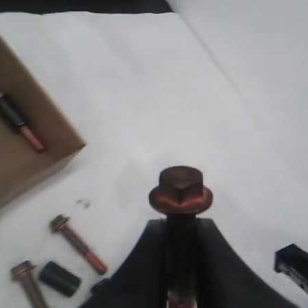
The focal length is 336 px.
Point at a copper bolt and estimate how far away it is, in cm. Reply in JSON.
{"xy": [180, 191], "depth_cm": 9.6}
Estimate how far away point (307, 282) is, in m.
0.244
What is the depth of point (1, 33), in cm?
48.0
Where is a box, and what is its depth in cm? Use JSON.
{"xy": [59, 129], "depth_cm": 37.8}
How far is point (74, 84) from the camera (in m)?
0.535
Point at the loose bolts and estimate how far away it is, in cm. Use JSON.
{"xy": [78, 242], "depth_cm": 36.5}
